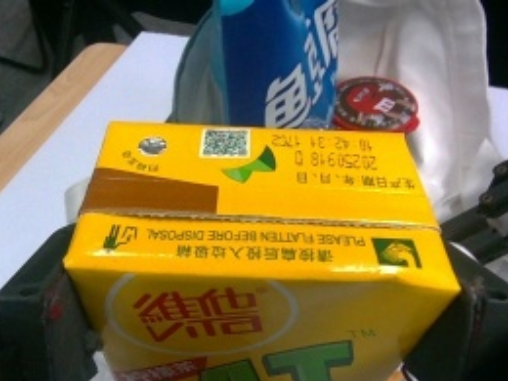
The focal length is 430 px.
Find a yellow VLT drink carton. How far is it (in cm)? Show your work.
Location: (256, 260)
Opposite edges: (76, 283), (450, 299)
Size in the image = √((450 - 76)² + (299 - 283)²) = 374 px
Physical size ≈ 6.5 cm
Distance from the camera = focal length × physical size / size in the image = 430 × 6.5 / 374 = 7.5 cm
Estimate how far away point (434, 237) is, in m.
0.08
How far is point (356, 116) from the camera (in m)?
0.30
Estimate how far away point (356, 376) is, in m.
0.10
